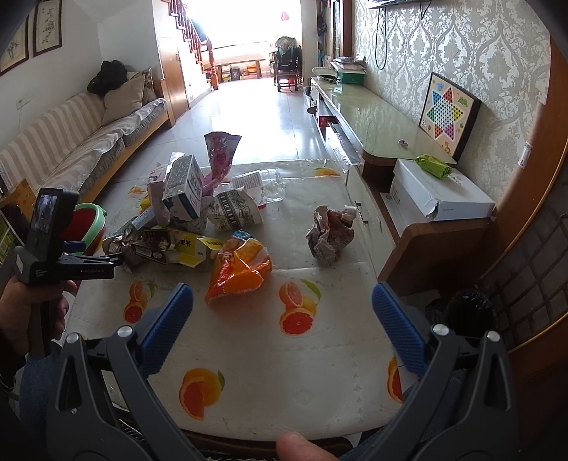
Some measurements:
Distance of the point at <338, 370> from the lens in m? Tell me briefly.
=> It's about 0.205 m away.
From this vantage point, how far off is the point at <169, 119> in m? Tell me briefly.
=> The point at <169, 119> sits about 1.979 m away.
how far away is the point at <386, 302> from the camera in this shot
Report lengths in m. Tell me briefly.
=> Maybe 0.091 m.
